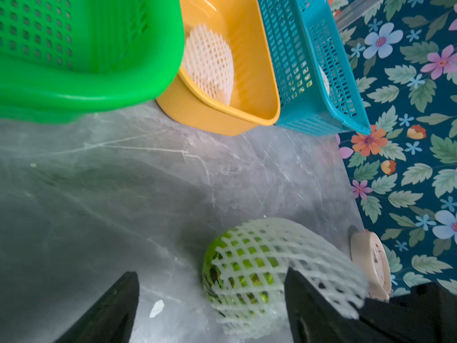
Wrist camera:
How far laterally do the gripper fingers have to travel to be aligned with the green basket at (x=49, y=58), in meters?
Left 0.133 m.
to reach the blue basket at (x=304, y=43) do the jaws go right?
Yes.
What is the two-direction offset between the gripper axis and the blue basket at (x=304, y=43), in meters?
Right 0.132 m, up 0.117 m.
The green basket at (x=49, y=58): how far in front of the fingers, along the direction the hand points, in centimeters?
Roughly 11.3 cm.
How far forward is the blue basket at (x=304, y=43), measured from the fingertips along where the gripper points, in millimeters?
Roughly 272 mm.
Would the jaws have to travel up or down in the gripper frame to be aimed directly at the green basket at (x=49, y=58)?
Up.
